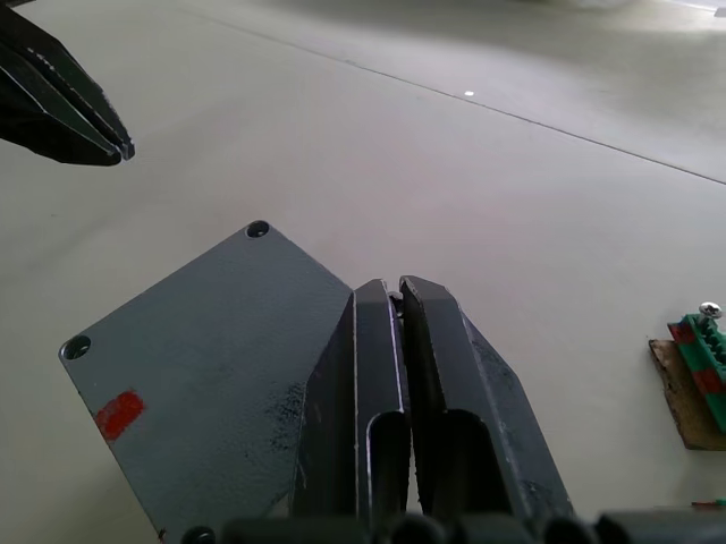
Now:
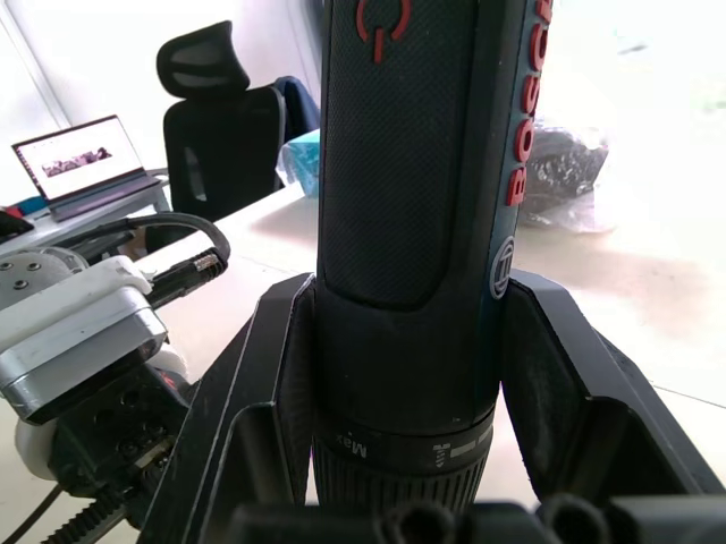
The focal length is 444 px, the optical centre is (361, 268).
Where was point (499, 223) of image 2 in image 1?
moved
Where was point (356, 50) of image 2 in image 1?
moved
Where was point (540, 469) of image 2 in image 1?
on the gripper
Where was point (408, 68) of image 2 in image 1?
moved
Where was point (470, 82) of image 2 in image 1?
moved
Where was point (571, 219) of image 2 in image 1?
out of view
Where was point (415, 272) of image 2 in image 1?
out of view
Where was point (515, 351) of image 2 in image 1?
on the gripper
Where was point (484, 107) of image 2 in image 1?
moved
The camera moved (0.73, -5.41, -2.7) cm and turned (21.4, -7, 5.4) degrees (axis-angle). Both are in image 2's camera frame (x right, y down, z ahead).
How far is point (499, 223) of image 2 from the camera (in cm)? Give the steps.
Match in image 1: it moved, so can't triangulate
Depth by eye ~ 6.9 cm
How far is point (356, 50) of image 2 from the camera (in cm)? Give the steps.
Match in image 1: it moved, so can't triangulate
Depth by eye ~ 6.3 cm
